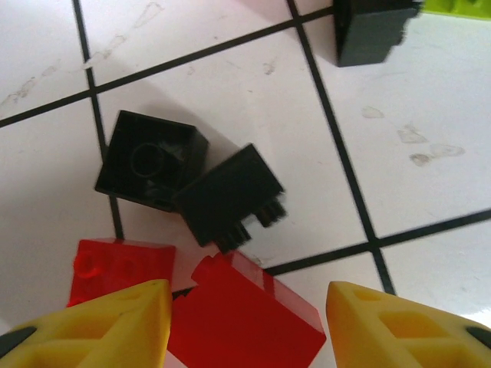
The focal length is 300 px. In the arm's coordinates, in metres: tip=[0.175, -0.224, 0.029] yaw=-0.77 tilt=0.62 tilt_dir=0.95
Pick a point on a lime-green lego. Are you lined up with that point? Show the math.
Lime-green lego: pixel (469, 11)
Where the gripper would land if lowered vertically: (248, 295)
Error right in the image ≈ 0.088 m
Error up in the image ≈ 0.106 m
Image right, in the arm's axes = (cos(yaw), sin(yaw)) = (cos(-0.77), sin(-0.77)) = (0.718, -0.696)
Image up, in the arm's axes = (-sin(yaw), cos(yaw)) = (0.696, 0.718)
Move = error right × image right + error up × image up = 0.088 × (0.718, -0.696) + 0.106 × (0.696, 0.718) = (0.137, 0.015) m
Goal = tip + move = (0.175, -0.224) + (0.137, 0.015) = (0.312, -0.209) m
Length of the move = √(0.137² + 0.015²) = 0.138 m
Lined up (within 0.02 m)? 0.138 ≥ 0.02, so no
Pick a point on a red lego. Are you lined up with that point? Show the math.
Red lego: pixel (108, 264)
Where the gripper would land if lowered vertically: (248, 295)
Error right in the image ≈ -0.050 m
Error up in the image ≈ 0.009 m
Image right, in the arm's axes = (cos(yaw), sin(yaw)) = (cos(-0.77), sin(-0.77)) = (0.718, -0.696)
Image up, in the arm's axes = (-sin(yaw), cos(yaw)) = (0.696, 0.718)
Move = error right × image right + error up × image up = -0.050 × (0.718, -0.696) + 0.009 × (0.696, 0.718) = (-0.030, 0.041) m
Goal = tip + move = (0.175, -0.224) + (-0.030, 0.041) = (0.145, -0.183) m
Length of the move = √((-0.030)² + 0.041²) = 0.051 m
Lined up (within 0.02 m)? 0.051 ≥ 0.02, so no
